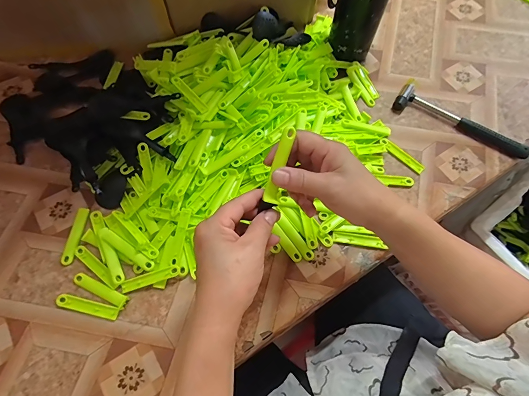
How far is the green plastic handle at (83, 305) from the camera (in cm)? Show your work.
Edges: (56, 299), (118, 314)
Physical size ≈ 7.7 cm
Apparent size = √((118 − 56)² + (314 − 299)²) = 64 px
Focal length ≈ 310 px
Distance = focal length × physical size / apparent size = 310 × 7.7 / 64 = 37.3 cm
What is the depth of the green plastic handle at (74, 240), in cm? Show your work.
Edges: (85, 208), (64, 266)
Physical size ≈ 8.0 cm
Apparent size = √((85 − 64)² + (266 − 208)²) = 62 px
Distance = focal length × physical size / apparent size = 310 × 8.0 / 62 = 40.0 cm
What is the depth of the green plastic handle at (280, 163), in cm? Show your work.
Edges: (289, 126), (270, 203)
Physical size ≈ 7.8 cm
Apparent size = √((289 − 270)² + (203 − 126)²) = 79 px
Distance = focal length × physical size / apparent size = 310 × 7.8 / 79 = 30.6 cm
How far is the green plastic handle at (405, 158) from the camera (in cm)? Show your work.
Edges: (381, 140), (423, 171)
Physical size ≈ 7.9 cm
Apparent size = √((423 − 381)² + (171 − 140)²) = 52 px
Distance = focal length × physical size / apparent size = 310 × 7.9 / 52 = 47.1 cm
